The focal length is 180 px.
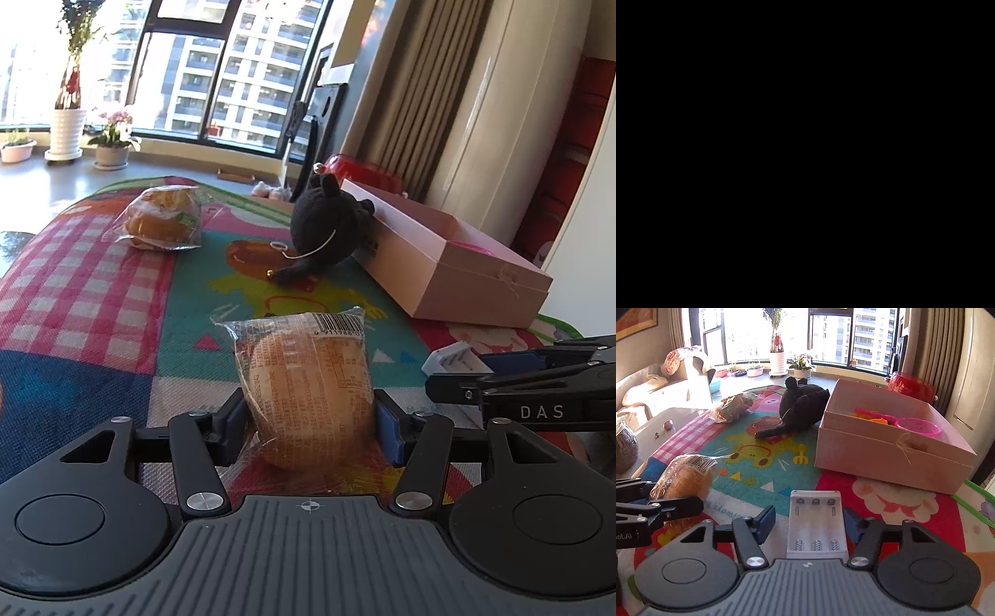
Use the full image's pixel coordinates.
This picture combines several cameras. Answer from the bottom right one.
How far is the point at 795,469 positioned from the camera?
215 mm

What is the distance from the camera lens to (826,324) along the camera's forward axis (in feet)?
6.71

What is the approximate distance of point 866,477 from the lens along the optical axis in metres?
0.21

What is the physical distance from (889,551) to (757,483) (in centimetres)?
15.4

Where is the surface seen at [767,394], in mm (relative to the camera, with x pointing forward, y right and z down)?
(407, -103, -185)

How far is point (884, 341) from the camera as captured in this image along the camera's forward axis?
191.3cm

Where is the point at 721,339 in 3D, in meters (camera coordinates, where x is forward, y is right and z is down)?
(2.668, -1.849, -2.733)

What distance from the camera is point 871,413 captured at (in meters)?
0.29

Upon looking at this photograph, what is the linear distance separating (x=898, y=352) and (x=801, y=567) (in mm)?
1673

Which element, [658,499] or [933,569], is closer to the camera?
[933,569]

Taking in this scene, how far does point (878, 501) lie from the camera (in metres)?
0.18

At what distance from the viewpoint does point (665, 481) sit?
0.13 meters

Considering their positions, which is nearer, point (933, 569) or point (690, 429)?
point (933, 569)

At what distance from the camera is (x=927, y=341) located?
60.2cm

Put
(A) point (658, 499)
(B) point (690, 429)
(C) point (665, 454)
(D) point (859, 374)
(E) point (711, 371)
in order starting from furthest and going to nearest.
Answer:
1. (D) point (859, 374)
2. (E) point (711, 371)
3. (B) point (690, 429)
4. (C) point (665, 454)
5. (A) point (658, 499)

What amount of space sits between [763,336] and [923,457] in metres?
3.43

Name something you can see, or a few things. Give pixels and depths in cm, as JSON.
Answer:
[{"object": "white battery holder", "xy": [816, 526], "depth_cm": 13.3}]

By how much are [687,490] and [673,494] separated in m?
0.02
